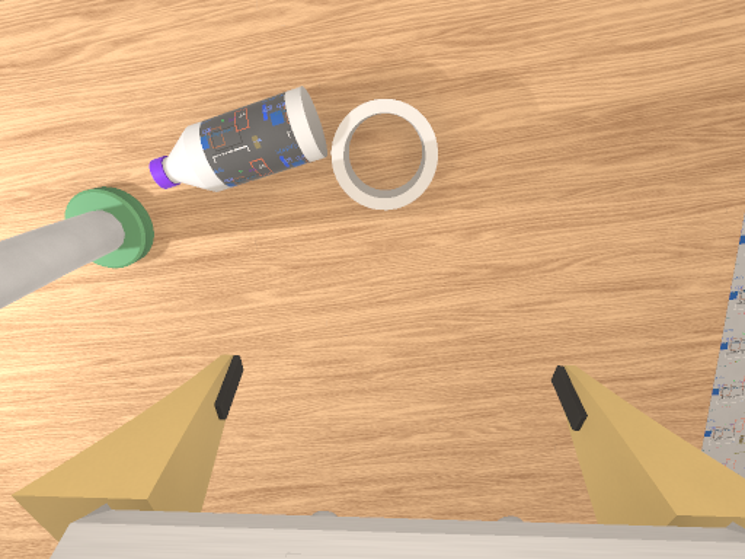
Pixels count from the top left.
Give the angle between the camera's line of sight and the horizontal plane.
68 degrees
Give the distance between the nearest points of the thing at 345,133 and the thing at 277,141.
0.7 centimeters
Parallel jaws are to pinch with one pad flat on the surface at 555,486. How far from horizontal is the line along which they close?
90 degrees
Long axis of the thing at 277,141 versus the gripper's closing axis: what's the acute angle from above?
19 degrees
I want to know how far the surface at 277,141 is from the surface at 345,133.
6.2 centimeters
